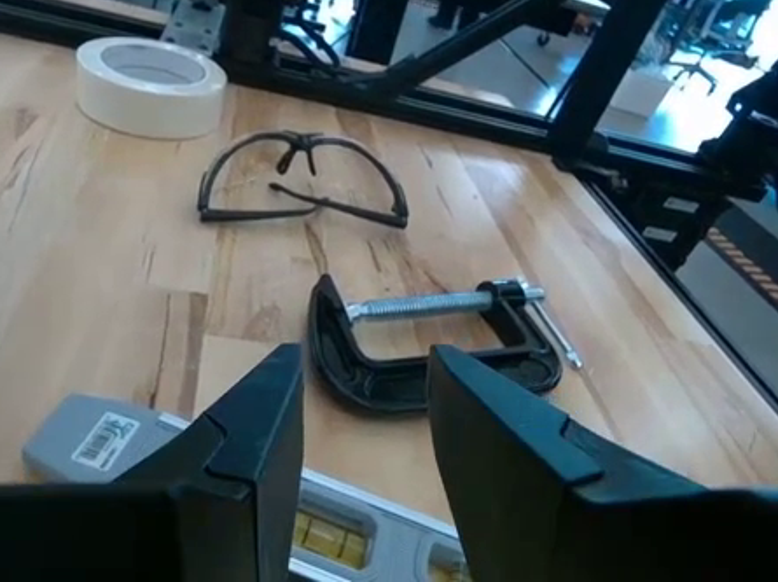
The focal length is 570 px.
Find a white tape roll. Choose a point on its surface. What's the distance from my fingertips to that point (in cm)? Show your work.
Where the fingertips would meet: at (380, 372), depth ≈ 11.0 cm
White tape roll: at (151, 84), depth ≈ 41.9 cm
Ahead = object depth − fingertip depth = 41.9 − 11.0 = 30.9 cm
Right of the fingertips ≈ -14.1 cm
Down from the fingertips ≈ -15.9 cm
Straight-line distance = √(ahead² + right² + down²) = √(30.9² + (-14.1)² + (-15.9)²) = 37.5 cm
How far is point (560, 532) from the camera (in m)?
0.06
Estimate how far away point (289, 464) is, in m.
0.08
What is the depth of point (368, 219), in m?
0.41
